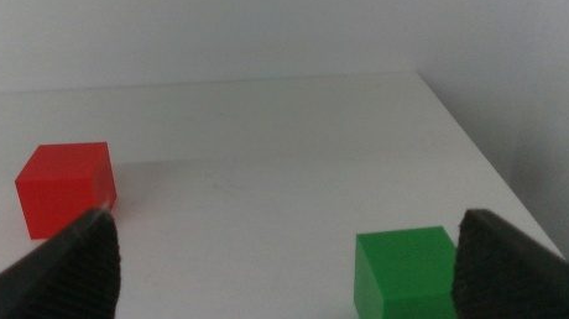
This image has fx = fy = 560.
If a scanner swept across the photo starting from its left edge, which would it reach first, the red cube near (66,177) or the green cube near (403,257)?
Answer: the red cube
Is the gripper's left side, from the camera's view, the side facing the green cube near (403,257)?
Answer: no
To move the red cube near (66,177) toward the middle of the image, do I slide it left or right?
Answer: right
